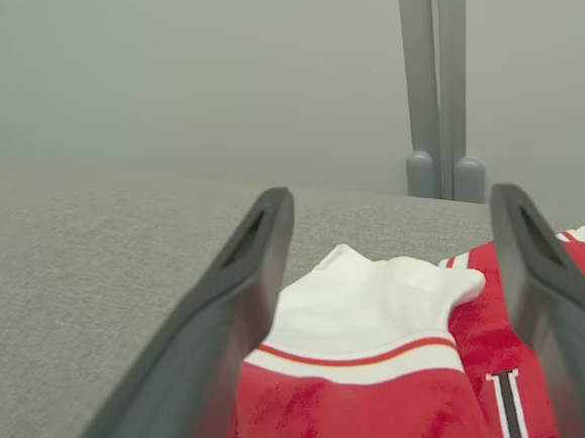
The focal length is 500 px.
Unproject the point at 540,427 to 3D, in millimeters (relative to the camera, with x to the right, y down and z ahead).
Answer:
(86, 73, 170)

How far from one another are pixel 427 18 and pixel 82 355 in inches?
18.73

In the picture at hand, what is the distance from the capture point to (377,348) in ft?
0.701

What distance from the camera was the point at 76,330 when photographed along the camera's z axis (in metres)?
0.321

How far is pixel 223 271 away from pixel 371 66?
22.68 inches

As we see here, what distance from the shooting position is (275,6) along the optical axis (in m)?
0.626

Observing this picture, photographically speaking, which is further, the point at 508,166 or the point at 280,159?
the point at 280,159

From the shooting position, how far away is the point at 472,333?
21.7cm

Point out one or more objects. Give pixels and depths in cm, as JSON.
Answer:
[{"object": "jersey", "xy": [382, 418], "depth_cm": 17.2}]

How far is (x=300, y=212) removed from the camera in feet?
1.270

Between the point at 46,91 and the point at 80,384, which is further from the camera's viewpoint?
the point at 46,91

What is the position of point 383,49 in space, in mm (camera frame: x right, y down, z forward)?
(112, -210, 594)

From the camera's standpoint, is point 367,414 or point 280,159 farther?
point 280,159

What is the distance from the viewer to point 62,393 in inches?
11.23

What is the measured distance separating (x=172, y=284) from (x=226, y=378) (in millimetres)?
268

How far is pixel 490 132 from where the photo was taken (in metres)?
0.589

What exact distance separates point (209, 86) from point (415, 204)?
1.568ft

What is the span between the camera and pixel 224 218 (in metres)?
0.394
